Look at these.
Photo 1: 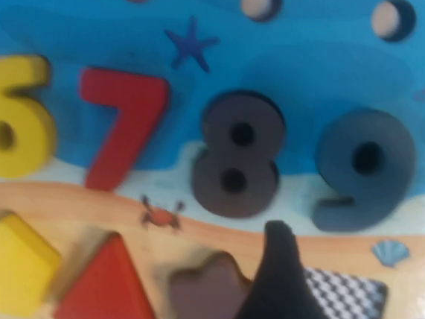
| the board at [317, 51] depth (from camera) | 14 centimetres |
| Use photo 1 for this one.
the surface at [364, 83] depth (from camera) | 14 centimetres |
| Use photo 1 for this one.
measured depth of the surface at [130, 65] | 15 centimetres |
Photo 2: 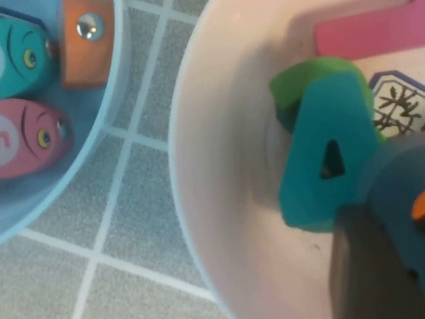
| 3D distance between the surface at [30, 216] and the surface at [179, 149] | 4 centimetres |
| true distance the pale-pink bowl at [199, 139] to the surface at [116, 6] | 4 centimetres |
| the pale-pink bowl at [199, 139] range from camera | 14 centimetres |
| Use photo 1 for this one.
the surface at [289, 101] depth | 14 centimetres |
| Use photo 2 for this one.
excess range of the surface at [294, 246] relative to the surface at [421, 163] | 6 centimetres |
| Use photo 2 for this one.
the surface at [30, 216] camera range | 14 centimetres |
